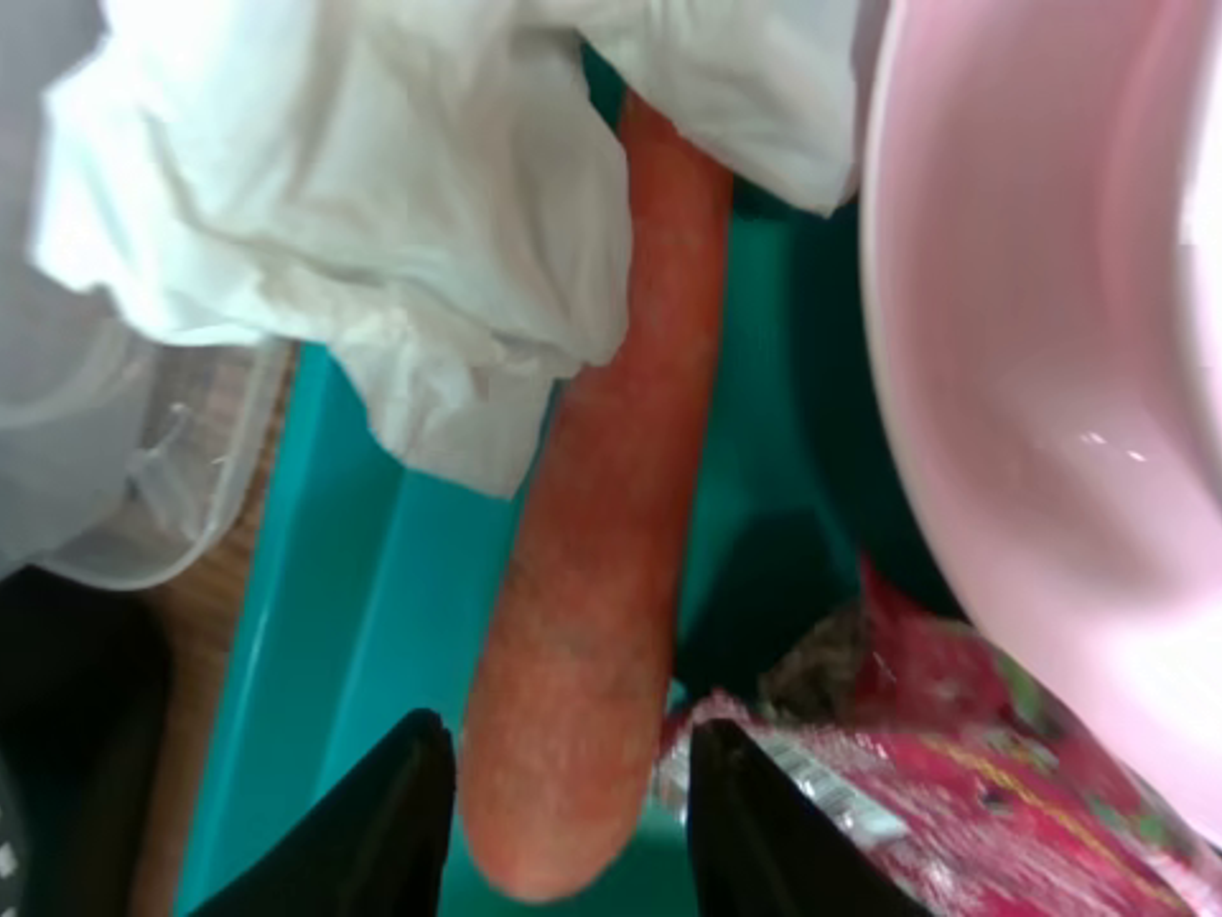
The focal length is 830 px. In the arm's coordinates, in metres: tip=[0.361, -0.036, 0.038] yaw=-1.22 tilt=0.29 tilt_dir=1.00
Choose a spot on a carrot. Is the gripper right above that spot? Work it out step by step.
Carrot: at (566, 699)
Going straight down, the gripper lands at: (588, 681)
Gap right in the picture ≈ -0.003 m
Gap up in the picture ≈ -0.003 m
Picture right, in the arm's axes = (cos(yaw), sin(yaw)) = (cos(-1.22), sin(-1.22)) = (0.344, -0.939)
Picture up, in the arm's axes = (-sin(yaw), cos(yaw)) = (0.939, 0.344)
Move = gap right · picture right + gap up · picture up = -0.003 · (0.344, -0.939) + (-0.003) · (0.939, 0.344) = (-0.004, 0.002) m
Target = tip + move = (0.361, -0.036) + (-0.004, 0.002) = (0.357, -0.034) m
Length of the move = √((-0.004)² + 0.002²) = 0.004 m
Lined up (within 0.02 m)? 0.004 < 0.02, so yes
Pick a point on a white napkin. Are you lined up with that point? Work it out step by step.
White napkin: at (334, 177)
Going straight down, the gripper lands at: (588, 681)
Gap right in the picture ≈ -0.024 m
Gap up in the picture ≈ 0.063 m
Picture right, in the arm's axes = (cos(yaw), sin(yaw)) = (cos(-1.22), sin(-1.22)) = (0.344, -0.939)
Picture up, in the arm's axes = (-sin(yaw), cos(yaw)) = (0.939, 0.344)
Move = gap right · picture right + gap up · picture up = -0.024 · (0.344, -0.939) + 0.063 · (0.939, 0.344) = (0.051, 0.044) m
Target = tip + move = (0.361, -0.036) + (0.051, 0.044) = (0.412, 0.008) m
Length of the move = √(0.051² + 0.044²) = 0.067 m
Lined up (within 0.02 m)? 0.067 ≥ 0.02, so no
